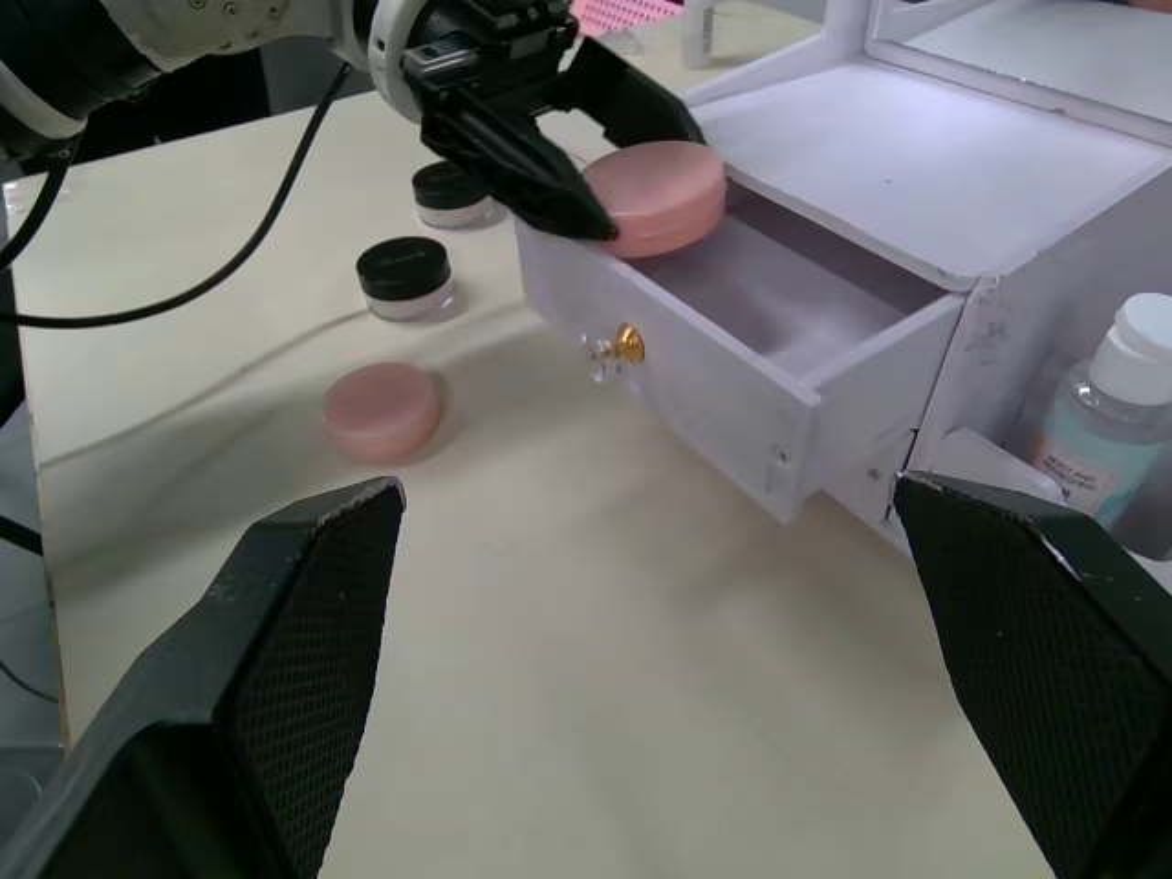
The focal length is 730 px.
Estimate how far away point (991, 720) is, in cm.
7.9
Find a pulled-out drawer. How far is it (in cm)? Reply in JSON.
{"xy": [735, 376], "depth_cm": 20.2}
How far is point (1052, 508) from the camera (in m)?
0.080
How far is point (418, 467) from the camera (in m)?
0.338
